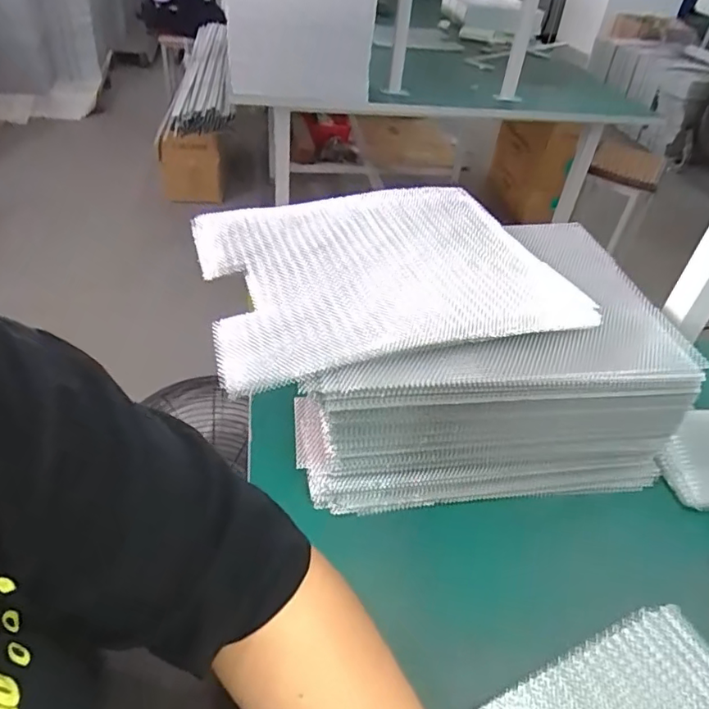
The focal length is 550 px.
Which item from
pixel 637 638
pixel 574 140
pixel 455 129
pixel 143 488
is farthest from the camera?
pixel 455 129

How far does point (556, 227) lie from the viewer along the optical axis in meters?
0.637

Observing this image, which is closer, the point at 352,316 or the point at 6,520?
the point at 6,520

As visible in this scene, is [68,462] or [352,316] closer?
[68,462]

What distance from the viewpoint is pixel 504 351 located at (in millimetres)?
465

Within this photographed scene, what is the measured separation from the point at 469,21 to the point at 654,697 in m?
2.019

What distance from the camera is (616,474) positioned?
547mm

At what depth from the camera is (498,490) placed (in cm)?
52.9

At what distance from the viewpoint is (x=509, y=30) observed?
6.113 feet

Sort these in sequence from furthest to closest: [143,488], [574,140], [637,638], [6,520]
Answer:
[574,140] > [637,638] > [143,488] > [6,520]

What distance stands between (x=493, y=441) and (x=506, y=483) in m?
0.063

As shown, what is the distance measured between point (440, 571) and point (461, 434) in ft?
0.688

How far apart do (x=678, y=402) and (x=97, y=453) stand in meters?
0.468

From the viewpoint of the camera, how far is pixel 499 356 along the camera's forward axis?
0.464 meters

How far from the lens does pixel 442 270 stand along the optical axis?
1.738 feet

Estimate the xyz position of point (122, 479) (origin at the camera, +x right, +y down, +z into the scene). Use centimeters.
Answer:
(-10.6, 5.7, 25.3)

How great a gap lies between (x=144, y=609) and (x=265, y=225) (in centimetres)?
38.8

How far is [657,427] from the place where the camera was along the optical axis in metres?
0.510

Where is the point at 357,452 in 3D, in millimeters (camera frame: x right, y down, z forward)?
(3, 83, 470)

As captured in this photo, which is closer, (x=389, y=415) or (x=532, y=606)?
(x=389, y=415)

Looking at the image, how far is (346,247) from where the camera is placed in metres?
0.547

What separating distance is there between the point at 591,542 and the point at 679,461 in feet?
0.391

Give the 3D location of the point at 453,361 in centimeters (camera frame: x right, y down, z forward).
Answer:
(8.0, 0.6, 44.4)
